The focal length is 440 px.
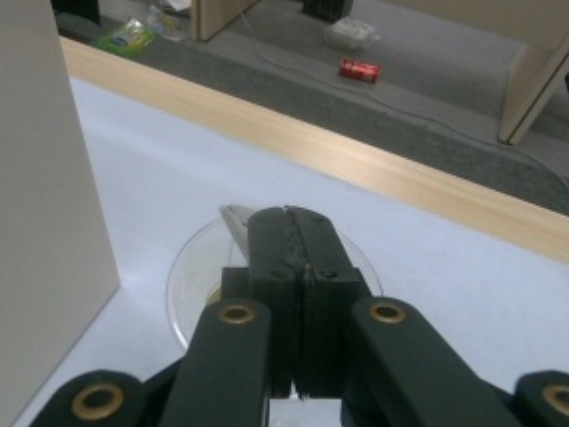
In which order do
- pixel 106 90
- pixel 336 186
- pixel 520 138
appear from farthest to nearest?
pixel 520 138 > pixel 106 90 > pixel 336 186

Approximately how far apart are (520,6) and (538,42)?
0.120 meters

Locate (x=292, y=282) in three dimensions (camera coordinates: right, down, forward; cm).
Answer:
(0.1, 1.3, 8.2)

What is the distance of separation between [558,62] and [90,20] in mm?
1582

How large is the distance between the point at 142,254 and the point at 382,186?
192 millimetres

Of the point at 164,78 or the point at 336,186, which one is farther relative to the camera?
the point at 164,78

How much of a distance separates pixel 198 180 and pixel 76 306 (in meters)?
0.125

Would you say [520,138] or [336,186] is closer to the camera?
[336,186]

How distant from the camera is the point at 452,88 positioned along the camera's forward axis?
1.690 metres

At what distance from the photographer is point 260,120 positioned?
376 millimetres

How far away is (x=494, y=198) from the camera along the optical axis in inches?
14.13

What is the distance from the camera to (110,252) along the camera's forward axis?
210 millimetres

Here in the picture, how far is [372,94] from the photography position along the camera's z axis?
5.208ft

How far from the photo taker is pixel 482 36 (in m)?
2.022

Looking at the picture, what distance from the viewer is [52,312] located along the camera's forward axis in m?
0.180

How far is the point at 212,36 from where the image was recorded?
66.57 inches

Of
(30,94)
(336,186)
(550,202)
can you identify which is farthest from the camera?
(550,202)

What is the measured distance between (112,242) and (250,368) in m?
0.218

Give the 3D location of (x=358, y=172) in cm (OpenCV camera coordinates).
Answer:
(5.8, -3.3, 35.2)

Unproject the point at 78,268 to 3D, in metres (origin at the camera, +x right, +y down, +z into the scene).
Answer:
(-0.092, 0.025, 0.187)

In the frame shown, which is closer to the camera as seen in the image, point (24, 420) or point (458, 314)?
point (24, 420)

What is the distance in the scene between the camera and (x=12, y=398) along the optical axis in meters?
0.174

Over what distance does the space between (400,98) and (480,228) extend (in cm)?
135.7
